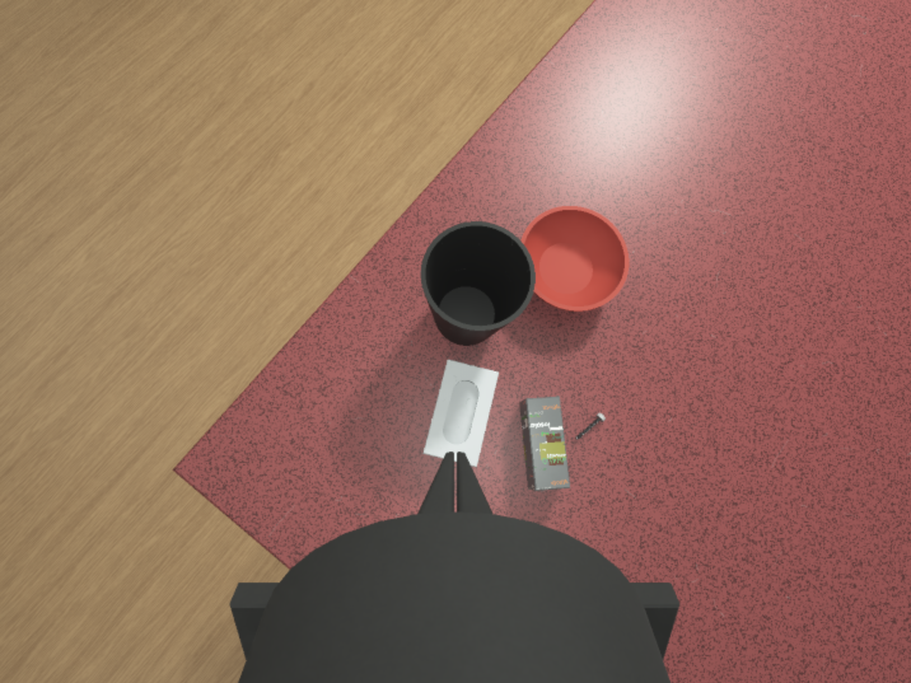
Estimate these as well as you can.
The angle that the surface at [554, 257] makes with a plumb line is 90 degrees.
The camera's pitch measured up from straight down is 13 degrees.
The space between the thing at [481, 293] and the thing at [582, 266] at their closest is 0.7 in.
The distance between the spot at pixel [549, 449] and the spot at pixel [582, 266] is 6.0 in.
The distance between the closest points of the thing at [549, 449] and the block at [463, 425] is 0.9 in.
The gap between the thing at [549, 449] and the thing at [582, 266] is 2.5 in.
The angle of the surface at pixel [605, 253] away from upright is 44 degrees.
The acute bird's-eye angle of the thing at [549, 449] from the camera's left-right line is 86 degrees.
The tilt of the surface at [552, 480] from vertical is 90 degrees.
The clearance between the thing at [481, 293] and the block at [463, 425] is 0.6 in.
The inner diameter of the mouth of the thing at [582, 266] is 3.1 in.
